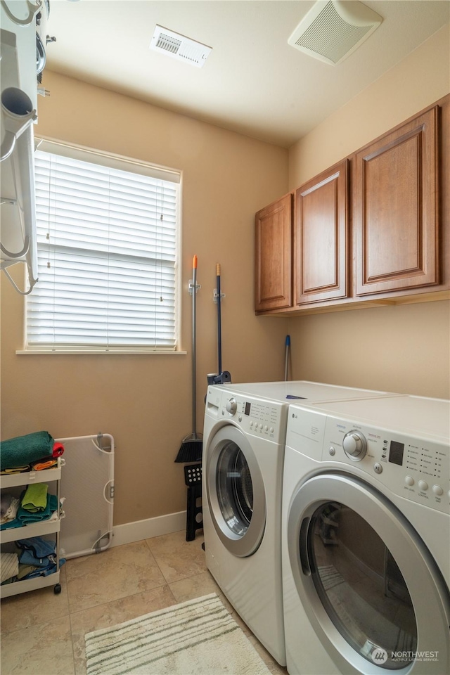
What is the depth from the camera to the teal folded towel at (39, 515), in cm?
167.5
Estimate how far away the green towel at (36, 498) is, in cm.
170.6
